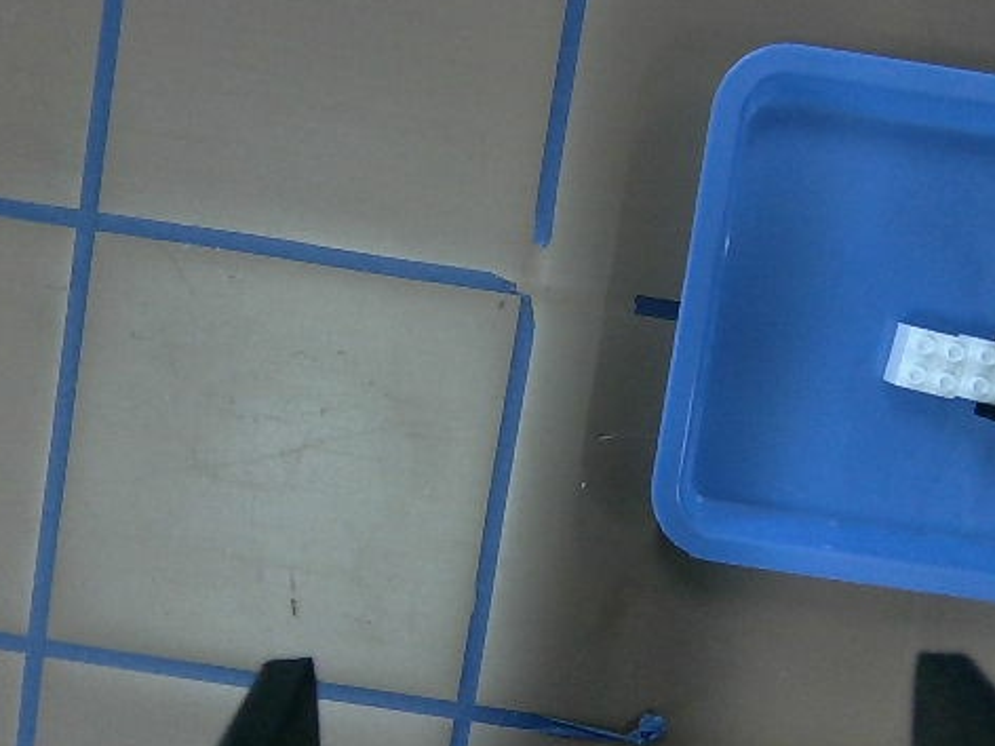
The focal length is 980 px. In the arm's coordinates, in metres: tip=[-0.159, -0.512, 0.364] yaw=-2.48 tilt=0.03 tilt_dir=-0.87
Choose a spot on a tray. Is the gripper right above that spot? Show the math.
Tray: pixel (880, 194)
Going straight down, the gripper lands at: (569, 367)
Offset right in the image ≈ 0.165 m
Offset up in the image ≈ 0.092 m
Image right, in the arm's axes = (cos(yaw), sin(yaw)) = (cos(-2.48), sin(-2.48)) = (-0.789, -0.614)
Image up, in the arm's axes = (-sin(yaw), cos(yaw)) = (0.614, -0.789)
Move = offset right * image right + offset up * image up = 0.165 * (-0.789, -0.614) + 0.092 * (0.614, -0.789) = (-0.074, -0.174) m
Goal = tip + move = (-0.159, -0.512) + (-0.074, -0.174) = (-0.233, -0.686) m
Distance to move = sqrt((-0.074)^2 + (-0.174)^2) = 0.189 m
Lined up (within 0.02 m)? 0.189 >= 0.02, so no
